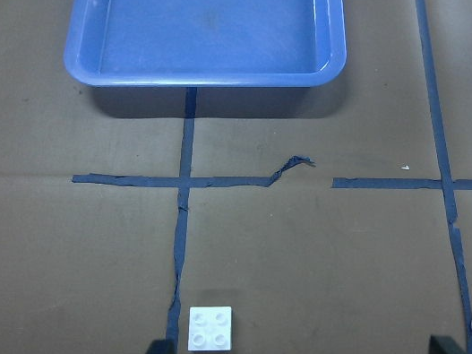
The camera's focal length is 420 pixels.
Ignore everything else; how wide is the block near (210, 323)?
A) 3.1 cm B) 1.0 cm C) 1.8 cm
A)
